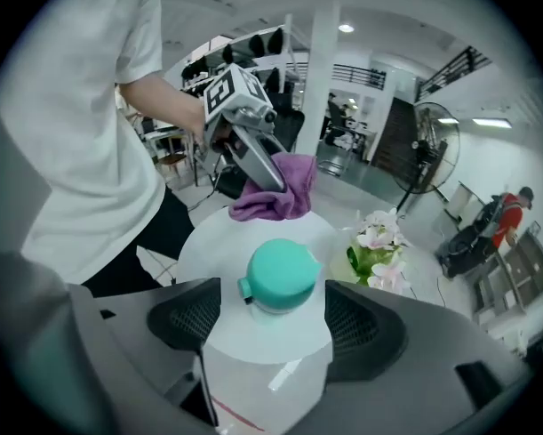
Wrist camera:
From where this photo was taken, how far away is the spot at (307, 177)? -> about 15.8 cm
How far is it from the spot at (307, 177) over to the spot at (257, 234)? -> about 30.2 cm
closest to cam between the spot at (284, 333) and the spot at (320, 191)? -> the spot at (284, 333)
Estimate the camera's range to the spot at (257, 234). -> about 42.7 cm
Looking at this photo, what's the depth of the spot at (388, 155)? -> about 251.1 cm
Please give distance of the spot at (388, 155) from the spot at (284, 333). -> about 406.7 cm
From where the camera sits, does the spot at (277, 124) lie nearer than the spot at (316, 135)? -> yes
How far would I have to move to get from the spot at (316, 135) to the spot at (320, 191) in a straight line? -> about 81.6 cm
